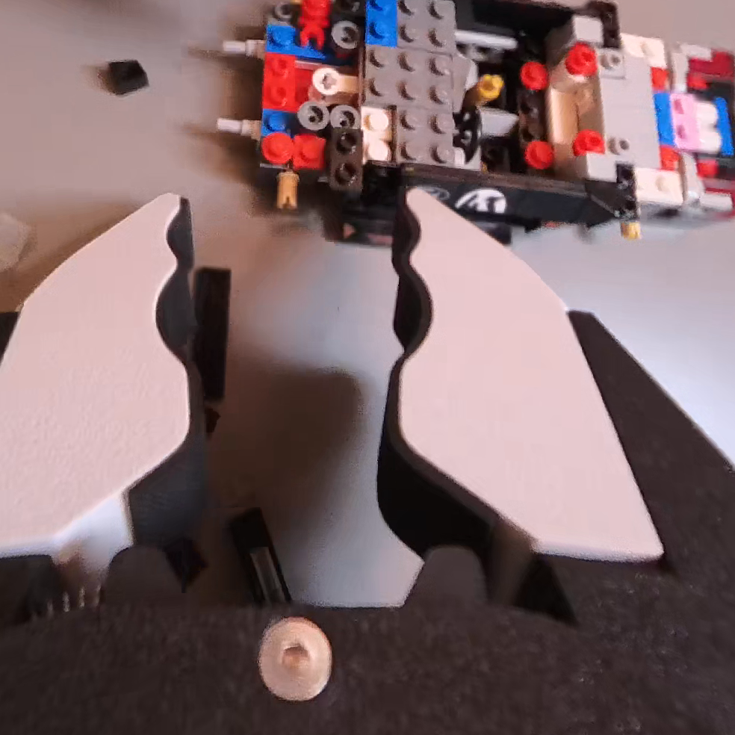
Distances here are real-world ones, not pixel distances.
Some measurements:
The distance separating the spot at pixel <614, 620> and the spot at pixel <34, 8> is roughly 0.178 m.
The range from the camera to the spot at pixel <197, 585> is 0.147 m.
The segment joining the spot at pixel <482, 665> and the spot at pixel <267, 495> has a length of 0.101 m.
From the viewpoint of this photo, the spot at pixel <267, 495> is 0.152 m away.
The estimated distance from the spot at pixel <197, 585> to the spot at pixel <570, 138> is 0.145 m.
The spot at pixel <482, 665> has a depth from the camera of 0.057 m.
